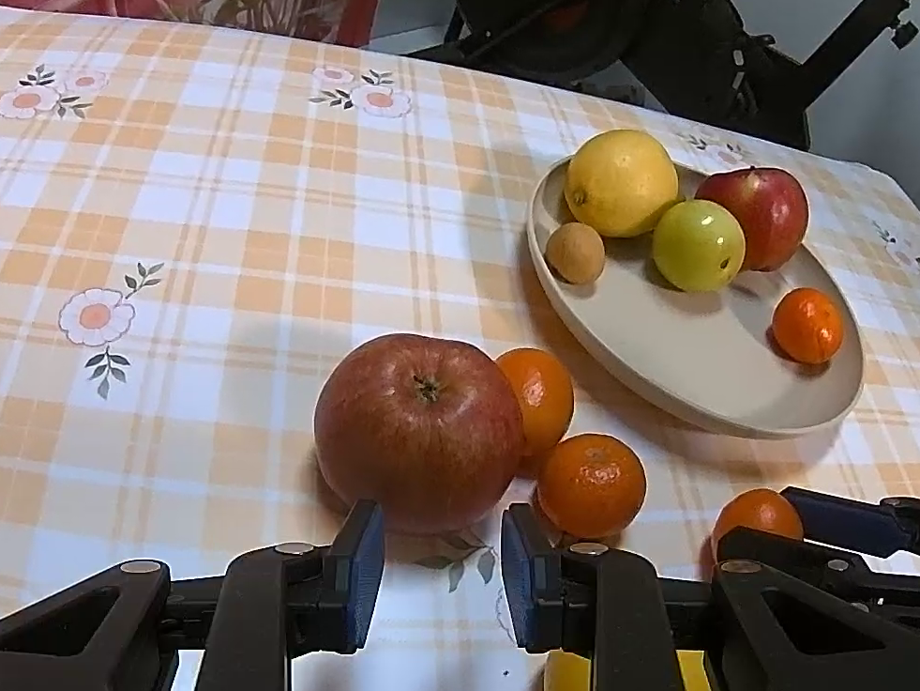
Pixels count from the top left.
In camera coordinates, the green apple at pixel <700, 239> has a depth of thirty-two centimetres.
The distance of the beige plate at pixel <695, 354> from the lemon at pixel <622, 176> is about nine centimetres.
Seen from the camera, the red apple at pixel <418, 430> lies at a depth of twenty centimetres.
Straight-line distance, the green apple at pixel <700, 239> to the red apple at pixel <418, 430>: nineteen centimetres.
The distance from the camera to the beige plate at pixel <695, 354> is thirty-two centimetres.
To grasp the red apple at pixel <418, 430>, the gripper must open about six centimetres.
